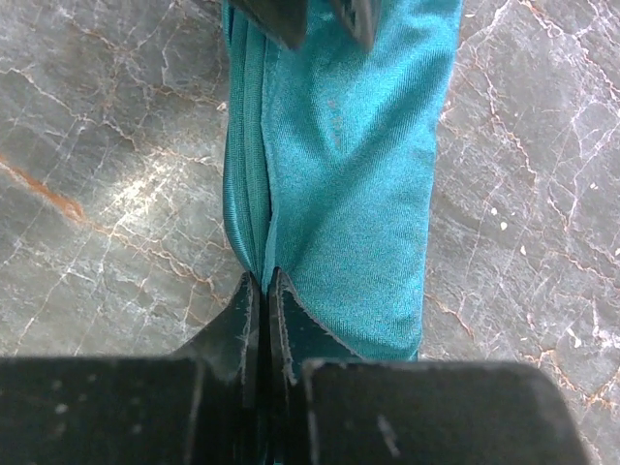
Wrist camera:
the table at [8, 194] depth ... 5.3 inches.
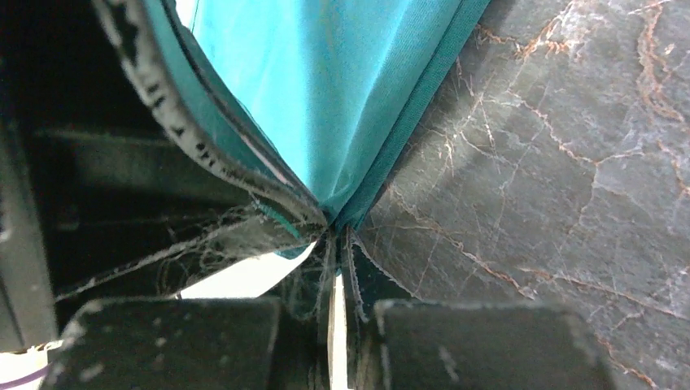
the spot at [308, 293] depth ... 3.2 inches.
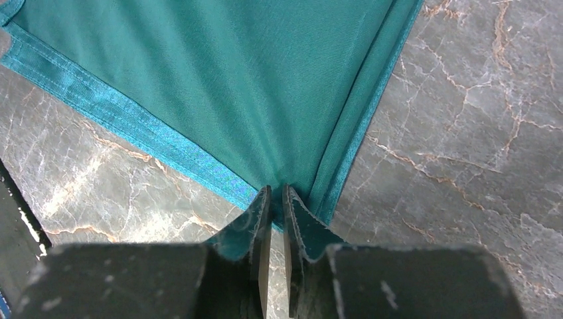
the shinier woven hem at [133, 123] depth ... 7.1 inches.
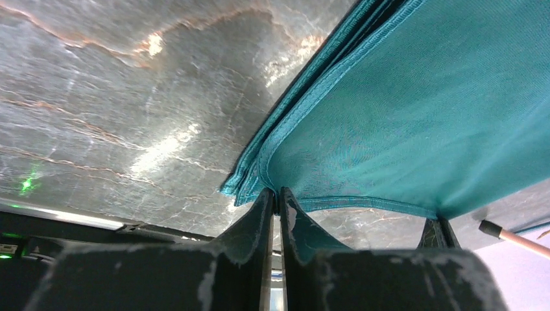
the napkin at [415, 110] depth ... 5.6 inches.
